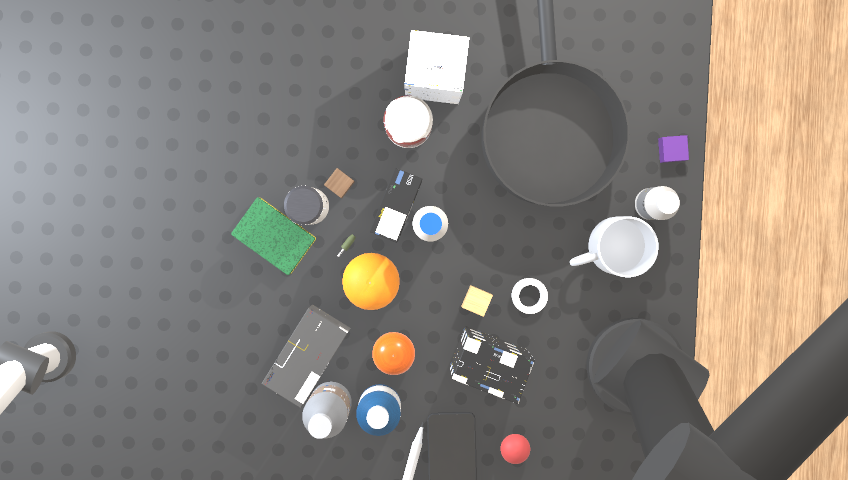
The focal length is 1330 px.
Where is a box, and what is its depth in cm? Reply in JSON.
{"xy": [396, 205], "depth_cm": 175.8}
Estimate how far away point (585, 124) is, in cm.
192.8
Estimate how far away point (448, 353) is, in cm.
193.6
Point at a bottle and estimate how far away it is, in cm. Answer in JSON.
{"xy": [430, 223], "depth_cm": 178.8}
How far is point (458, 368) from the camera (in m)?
1.79
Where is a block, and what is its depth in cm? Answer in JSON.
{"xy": [673, 149], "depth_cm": 189.9}
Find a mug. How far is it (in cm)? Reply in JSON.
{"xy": [621, 247], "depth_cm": 193.1}
